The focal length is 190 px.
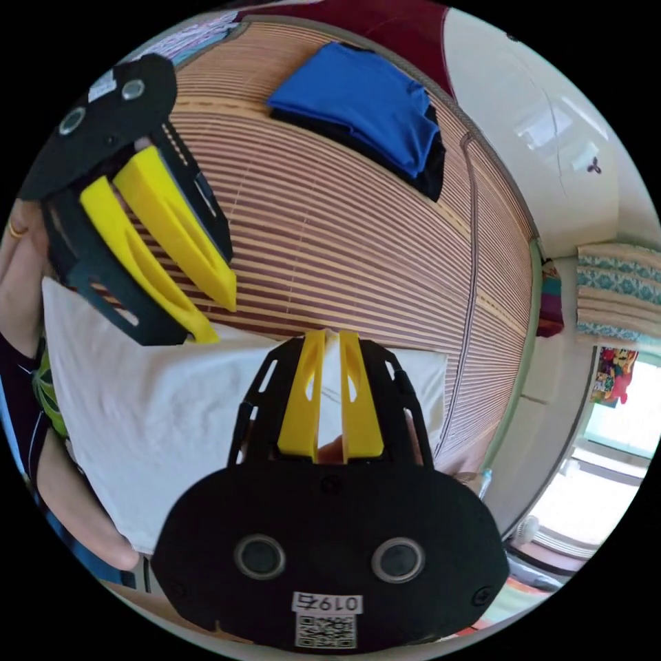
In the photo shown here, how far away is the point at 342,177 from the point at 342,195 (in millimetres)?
40

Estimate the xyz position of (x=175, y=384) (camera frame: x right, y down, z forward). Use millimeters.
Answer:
(-219, 71, 213)

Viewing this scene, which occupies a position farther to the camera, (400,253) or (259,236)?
(400,253)

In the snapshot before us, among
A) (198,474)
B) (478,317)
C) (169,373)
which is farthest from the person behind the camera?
(478,317)

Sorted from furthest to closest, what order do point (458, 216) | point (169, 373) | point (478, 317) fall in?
point (478, 317)
point (458, 216)
point (169, 373)

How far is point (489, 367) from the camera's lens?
0.661 meters

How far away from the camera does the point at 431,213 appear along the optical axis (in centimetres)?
39.2

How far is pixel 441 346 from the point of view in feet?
1.501

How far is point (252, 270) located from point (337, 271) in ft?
0.439

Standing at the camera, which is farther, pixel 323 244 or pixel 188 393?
pixel 323 244

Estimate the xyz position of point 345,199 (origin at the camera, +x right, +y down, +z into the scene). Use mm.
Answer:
(24, -235, 290)

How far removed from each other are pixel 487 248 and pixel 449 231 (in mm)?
282

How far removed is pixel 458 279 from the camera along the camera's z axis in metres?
0.466

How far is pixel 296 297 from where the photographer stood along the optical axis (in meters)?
0.280

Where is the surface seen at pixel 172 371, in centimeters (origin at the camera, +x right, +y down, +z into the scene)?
(-21.9, 5.1, 20.8)

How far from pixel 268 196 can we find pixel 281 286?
0.464ft

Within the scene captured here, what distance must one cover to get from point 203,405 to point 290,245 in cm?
27.0

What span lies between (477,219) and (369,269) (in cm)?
56.8

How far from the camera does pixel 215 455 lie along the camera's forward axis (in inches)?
9.85

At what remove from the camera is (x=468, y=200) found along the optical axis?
0.470 metres

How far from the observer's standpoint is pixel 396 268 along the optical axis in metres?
0.358

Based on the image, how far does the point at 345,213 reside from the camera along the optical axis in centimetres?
29.5

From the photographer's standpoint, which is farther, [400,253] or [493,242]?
[493,242]
